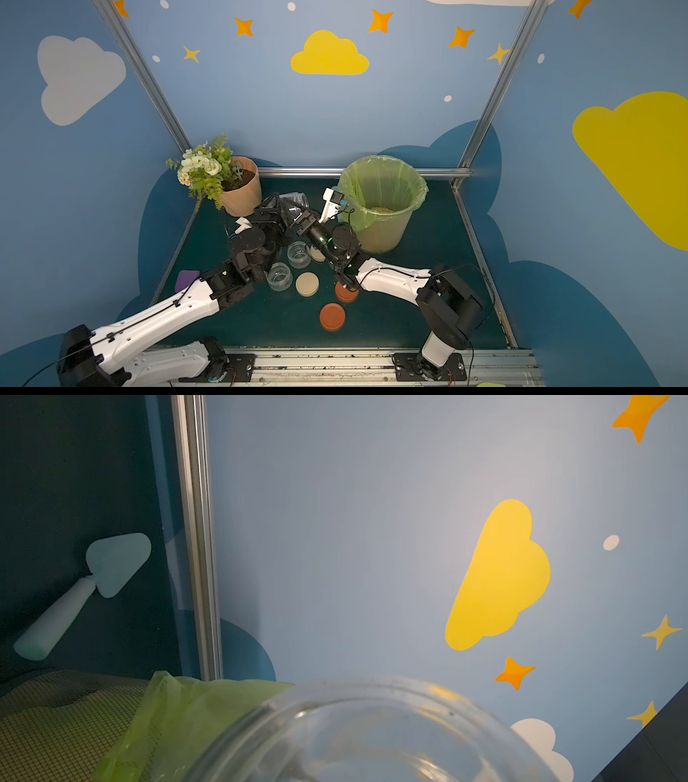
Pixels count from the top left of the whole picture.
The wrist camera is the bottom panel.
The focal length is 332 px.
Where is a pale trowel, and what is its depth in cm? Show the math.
Position in the image: (86, 590)
Edge pixels: (25, 657), (135, 533)
Apparent size = √((135 − 25)² + (657 − 533)²) = 166 px
Actual size ≈ 18.6 cm
Distance = focal length × actual size / apparent size = 332 × 18.6 / 166 = 37.2 cm
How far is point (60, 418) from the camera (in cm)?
31.9
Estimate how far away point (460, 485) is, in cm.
44.7
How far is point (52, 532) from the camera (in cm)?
33.5
